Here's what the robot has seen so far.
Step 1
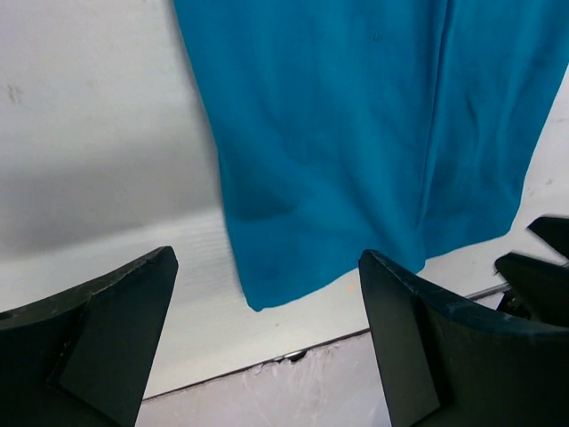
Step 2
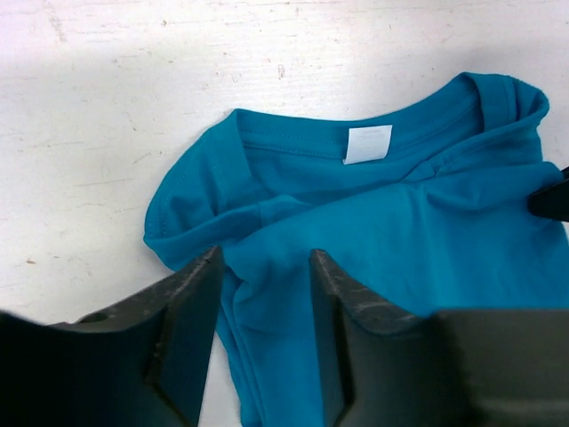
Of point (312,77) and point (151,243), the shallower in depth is point (151,243).
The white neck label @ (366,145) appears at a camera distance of 19.9 cm.
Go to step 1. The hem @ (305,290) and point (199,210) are 8.8 cm apart.
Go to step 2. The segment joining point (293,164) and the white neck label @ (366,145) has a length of 4.3 cm.
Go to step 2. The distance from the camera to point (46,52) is 18.2 cm.
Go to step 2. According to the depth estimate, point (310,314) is 9.5 cm from the camera.
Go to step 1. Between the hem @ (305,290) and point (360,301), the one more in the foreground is the hem @ (305,290).
